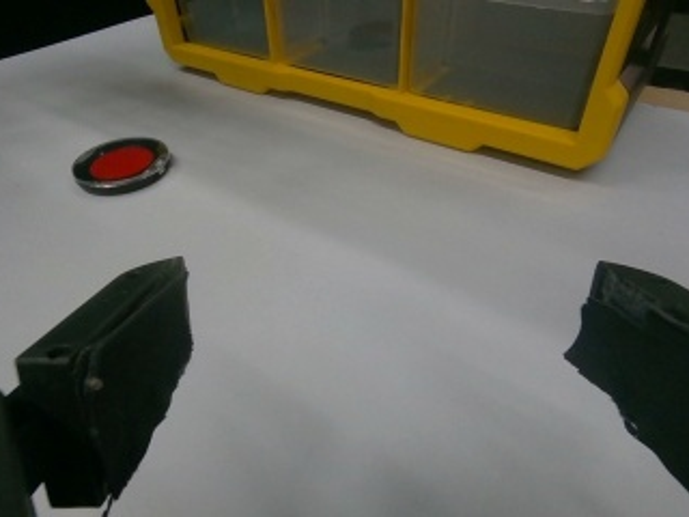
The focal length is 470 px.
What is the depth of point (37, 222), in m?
0.272
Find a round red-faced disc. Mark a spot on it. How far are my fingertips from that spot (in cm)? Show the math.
Where the fingertips would meet: pixel (374, 285), depth ≈ 11.2 cm
Round red-faced disc: pixel (123, 164), depth ≈ 30.1 cm
Ahead = object depth − fingertip depth = 30.1 − 11.2 = 18.9 cm
Right of the fingertips ≈ -14.7 cm
Down from the fingertips ≈ -6.7 cm
Straight-line distance = √(ahead² + right² + down²) = √(18.9² + (-14.7)² + (-6.7)²) = 24.9 cm
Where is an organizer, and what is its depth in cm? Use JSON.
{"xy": [511, 76], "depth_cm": 27.8}
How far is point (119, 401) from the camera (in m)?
0.067
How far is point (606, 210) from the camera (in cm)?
25.7
